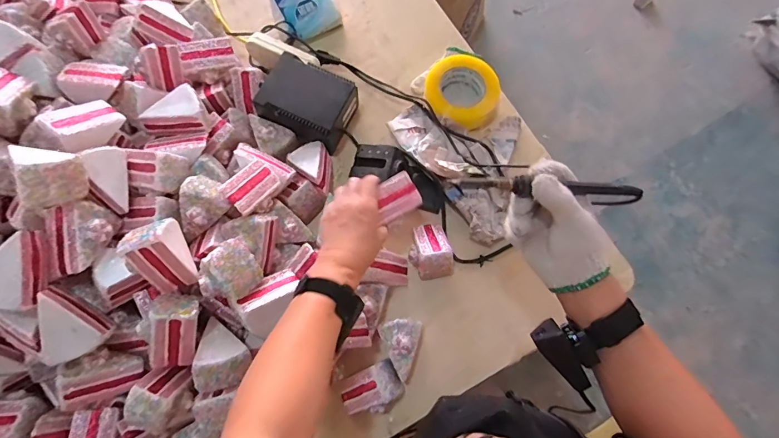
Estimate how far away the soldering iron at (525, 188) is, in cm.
41.1
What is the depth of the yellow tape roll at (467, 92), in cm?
72.5
